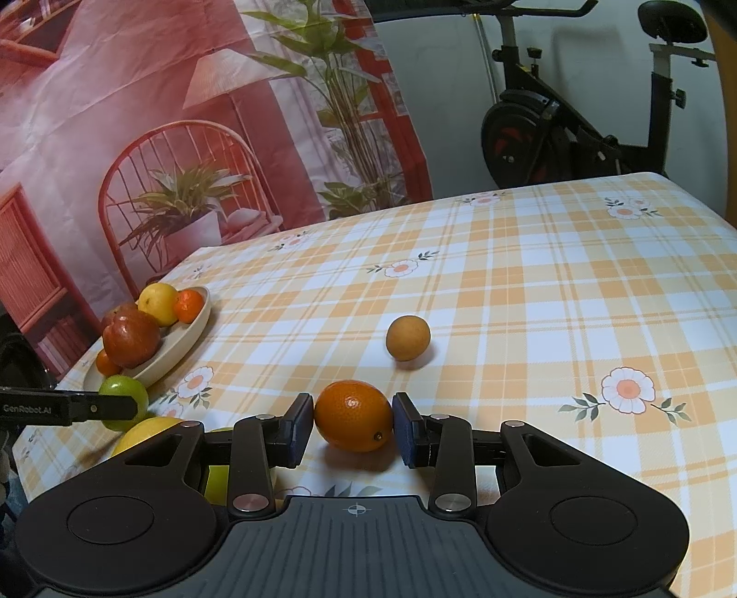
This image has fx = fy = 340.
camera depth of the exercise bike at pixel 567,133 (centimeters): 89.5
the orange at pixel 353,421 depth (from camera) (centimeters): 13.5
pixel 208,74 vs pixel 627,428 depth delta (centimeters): 49.5
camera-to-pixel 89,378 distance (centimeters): 32.7
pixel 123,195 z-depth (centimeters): 62.0
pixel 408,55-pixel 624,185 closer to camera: pixel 624,185
